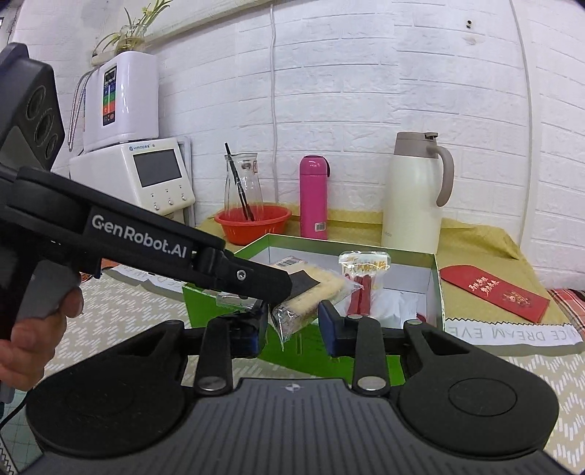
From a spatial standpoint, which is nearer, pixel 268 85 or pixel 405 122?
pixel 405 122

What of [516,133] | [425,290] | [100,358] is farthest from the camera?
[516,133]

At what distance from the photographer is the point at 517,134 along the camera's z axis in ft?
1.476

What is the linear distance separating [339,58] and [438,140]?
0.308 metres

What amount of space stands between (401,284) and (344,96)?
455 millimetres

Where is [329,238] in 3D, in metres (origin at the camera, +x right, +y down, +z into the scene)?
(0.087, 0.003, 0.645)

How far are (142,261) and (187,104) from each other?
0.842 m

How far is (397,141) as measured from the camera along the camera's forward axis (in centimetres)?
50.8

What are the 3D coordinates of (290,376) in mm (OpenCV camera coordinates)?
(-3, 138, 248)

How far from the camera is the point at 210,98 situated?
0.711 m

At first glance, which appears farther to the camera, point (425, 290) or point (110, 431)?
point (425, 290)

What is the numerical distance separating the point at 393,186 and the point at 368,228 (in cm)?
15.3

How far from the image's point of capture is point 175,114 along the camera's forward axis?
30.33 inches

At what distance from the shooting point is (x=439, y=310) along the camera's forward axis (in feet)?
0.793

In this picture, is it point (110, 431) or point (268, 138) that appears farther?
point (268, 138)

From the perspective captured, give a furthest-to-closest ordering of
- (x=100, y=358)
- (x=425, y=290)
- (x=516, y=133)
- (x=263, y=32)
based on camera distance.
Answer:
(x=263, y=32)
(x=516, y=133)
(x=425, y=290)
(x=100, y=358)

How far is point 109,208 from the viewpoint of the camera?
0.222ft

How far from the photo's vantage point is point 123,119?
0.595 metres

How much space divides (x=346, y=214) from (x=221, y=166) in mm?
390

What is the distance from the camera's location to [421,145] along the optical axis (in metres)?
0.466

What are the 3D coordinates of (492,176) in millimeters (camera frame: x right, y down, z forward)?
(471, -145, 508)

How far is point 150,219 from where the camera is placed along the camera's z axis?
7.7cm
